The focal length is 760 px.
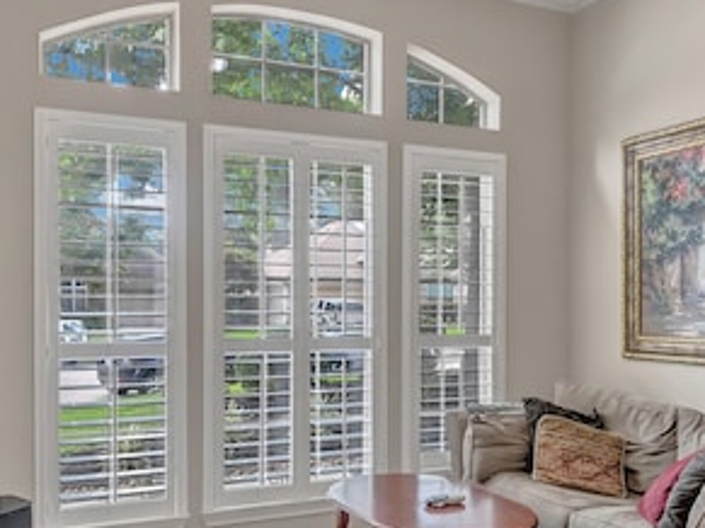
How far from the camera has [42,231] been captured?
3341 millimetres

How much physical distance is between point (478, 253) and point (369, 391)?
102cm

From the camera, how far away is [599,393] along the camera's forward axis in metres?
3.94

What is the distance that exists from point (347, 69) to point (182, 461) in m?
2.20

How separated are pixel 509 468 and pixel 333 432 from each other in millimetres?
906

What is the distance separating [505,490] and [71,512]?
76.9 inches

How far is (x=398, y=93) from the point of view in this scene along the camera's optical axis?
4153mm

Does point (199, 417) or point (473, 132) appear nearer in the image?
point (199, 417)

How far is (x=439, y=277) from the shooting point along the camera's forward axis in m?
4.22

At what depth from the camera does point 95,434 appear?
3410 millimetres

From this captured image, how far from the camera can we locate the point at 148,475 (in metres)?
3.50

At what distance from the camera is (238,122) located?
375 centimetres

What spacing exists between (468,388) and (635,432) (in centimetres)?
97

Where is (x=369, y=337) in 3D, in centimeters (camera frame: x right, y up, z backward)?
(9, -39, -402)

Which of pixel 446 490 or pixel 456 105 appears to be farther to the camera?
pixel 456 105

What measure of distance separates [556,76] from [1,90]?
3.07 meters

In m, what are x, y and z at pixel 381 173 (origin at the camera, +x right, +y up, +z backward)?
(0.15, 0.48, -4.07)

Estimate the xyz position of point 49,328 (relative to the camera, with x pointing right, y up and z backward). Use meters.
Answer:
(-1.33, -0.28, -3.34)

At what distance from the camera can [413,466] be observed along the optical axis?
4.10 metres

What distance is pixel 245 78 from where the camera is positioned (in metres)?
3.86

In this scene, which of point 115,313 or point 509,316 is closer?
point 115,313
